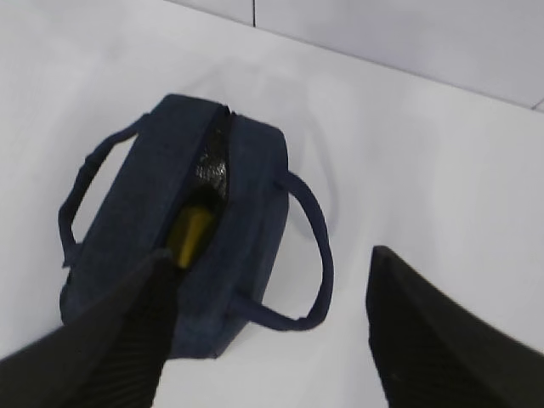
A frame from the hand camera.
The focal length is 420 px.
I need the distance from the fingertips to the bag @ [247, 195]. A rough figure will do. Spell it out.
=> Twenty centimetres.
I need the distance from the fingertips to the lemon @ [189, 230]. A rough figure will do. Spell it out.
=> Thirty-one centimetres.
